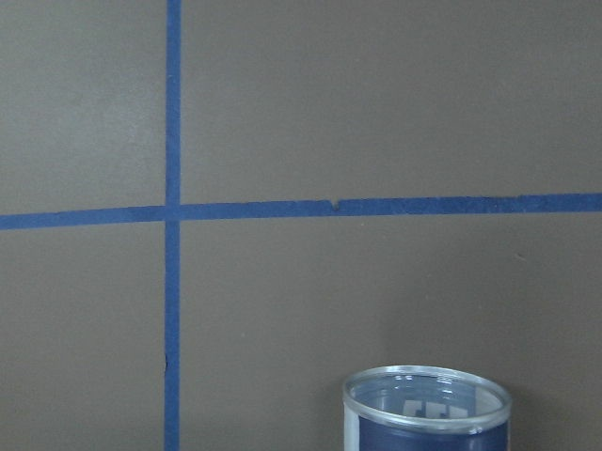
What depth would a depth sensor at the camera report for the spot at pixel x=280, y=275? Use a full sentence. The camera is separated from the spot at pixel x=280, y=275 by 26.1 cm.
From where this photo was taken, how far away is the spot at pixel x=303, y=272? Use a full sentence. From the lens, the spot at pixel x=303, y=272 is about 25.9 cm away.
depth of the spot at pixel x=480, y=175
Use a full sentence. The distance from the camera to the spot at pixel x=480, y=175 is 24.2 cm.
